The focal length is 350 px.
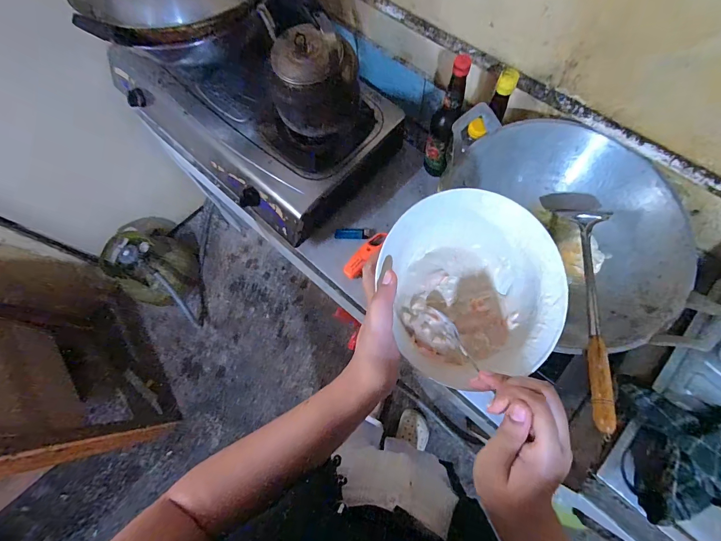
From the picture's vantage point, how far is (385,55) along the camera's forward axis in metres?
0.812

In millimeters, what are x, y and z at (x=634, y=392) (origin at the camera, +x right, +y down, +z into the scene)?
(424, 189, 530)

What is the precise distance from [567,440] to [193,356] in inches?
52.49

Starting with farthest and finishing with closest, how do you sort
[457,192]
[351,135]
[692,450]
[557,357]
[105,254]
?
[105,254]
[351,135]
[557,357]
[692,450]
[457,192]

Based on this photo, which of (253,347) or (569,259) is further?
(253,347)

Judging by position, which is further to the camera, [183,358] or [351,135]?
[183,358]

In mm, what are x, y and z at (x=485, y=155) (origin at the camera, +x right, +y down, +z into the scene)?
(212, -194, 594)

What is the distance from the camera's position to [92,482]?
3.730ft

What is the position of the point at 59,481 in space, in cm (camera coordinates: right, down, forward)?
(-94.1, 66.0, 110.9)

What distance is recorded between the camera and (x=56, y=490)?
110.4 cm

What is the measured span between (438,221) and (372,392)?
0.182 m

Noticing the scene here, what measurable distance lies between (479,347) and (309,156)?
0.548 metres

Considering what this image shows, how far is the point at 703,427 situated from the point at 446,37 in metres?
0.761

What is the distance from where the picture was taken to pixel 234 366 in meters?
1.315

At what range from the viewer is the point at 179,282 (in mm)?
1256

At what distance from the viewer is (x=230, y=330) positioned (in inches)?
53.06

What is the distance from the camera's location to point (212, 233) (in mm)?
1470

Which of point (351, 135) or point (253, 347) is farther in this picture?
point (253, 347)

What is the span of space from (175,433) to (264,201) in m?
0.959

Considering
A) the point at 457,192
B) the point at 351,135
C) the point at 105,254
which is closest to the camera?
the point at 457,192

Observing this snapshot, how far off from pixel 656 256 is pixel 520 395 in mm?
490

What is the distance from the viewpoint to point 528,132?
58.9cm

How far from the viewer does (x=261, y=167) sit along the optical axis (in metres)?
0.766
